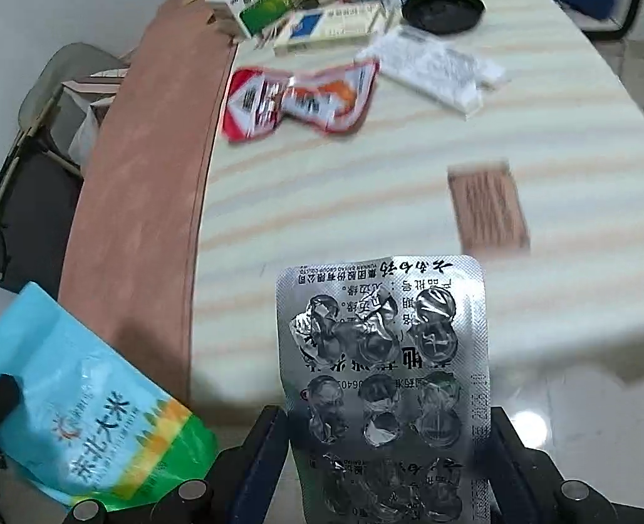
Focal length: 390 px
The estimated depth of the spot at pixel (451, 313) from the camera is 10.1 centimeters.
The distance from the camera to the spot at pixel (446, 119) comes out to 30.6 centimeters.
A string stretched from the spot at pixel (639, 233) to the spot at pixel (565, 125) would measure 11.2 centimeters.
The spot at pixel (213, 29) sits 55.6 centimeters from the camera.
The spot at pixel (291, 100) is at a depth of 38.1 centimeters.
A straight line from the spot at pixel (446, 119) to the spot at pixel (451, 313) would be 25.7 centimeters long.
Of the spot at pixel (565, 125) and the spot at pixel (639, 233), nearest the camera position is the spot at pixel (639, 233).
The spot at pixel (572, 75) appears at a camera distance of 28.3 centimeters.
